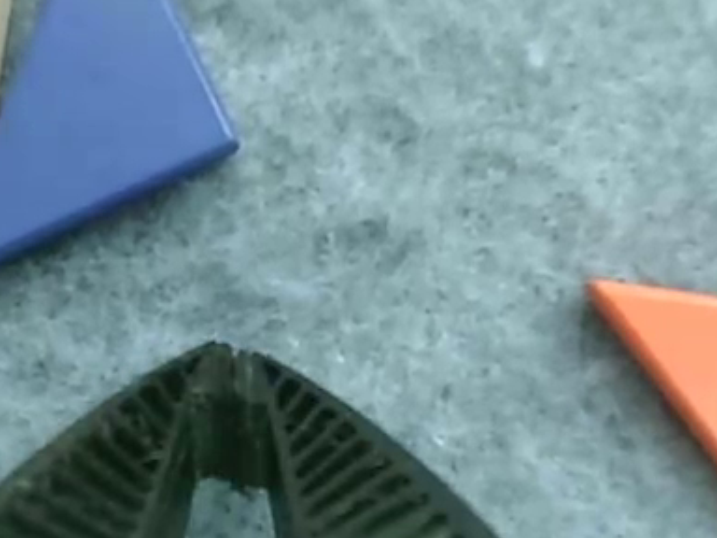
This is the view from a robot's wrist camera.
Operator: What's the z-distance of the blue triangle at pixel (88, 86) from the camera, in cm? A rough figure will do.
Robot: 12 cm
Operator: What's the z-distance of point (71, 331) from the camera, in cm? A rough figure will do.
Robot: 13 cm
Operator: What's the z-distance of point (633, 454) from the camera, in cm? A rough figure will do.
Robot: 13 cm
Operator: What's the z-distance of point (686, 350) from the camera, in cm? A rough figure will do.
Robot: 13 cm
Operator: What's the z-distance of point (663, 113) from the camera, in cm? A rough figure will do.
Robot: 14 cm
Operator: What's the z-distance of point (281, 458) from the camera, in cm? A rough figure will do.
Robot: 10 cm
